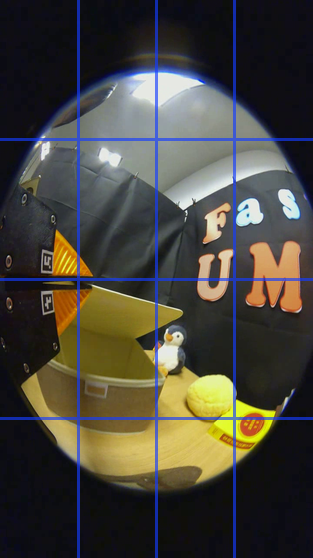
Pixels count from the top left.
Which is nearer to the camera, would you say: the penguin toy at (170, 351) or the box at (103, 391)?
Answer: the box
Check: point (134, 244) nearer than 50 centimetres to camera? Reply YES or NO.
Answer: NO
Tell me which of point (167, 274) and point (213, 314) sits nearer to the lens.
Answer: point (213, 314)
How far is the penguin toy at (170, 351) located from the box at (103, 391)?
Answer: 41.1 centimetres
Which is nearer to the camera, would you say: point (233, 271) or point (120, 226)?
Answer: point (233, 271)
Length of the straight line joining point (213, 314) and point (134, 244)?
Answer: 73.1 centimetres
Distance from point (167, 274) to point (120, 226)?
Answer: 53.7 centimetres
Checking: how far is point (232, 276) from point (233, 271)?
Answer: 2.5 centimetres
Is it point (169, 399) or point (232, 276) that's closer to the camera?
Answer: point (169, 399)
